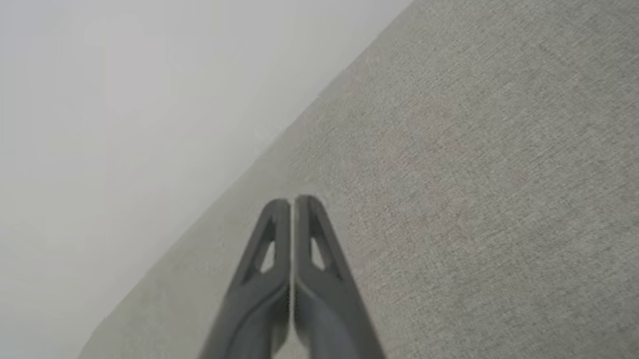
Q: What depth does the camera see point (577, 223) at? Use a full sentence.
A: Point (577, 223) is at a depth of 7 in.
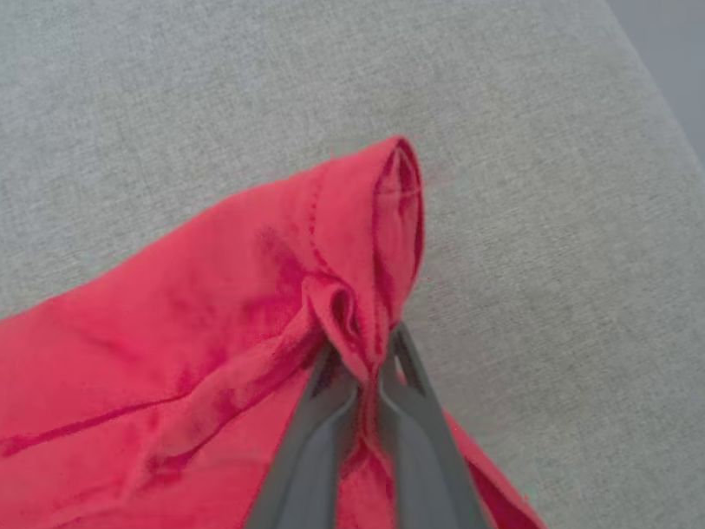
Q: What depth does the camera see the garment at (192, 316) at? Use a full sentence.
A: The garment at (192, 316) is at a depth of 6 in.
